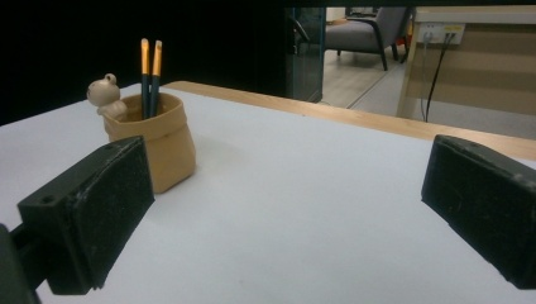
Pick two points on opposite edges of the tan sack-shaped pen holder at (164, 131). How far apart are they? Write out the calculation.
Physical span ~ 10.0 cm
Edges: (125, 97), (191, 173)
Span in pixels = sqrt((191 - 125)**2 + (173 - 97)**2) = 101 px
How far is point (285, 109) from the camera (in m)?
0.480
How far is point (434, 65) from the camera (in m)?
1.292
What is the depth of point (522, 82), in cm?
113.5
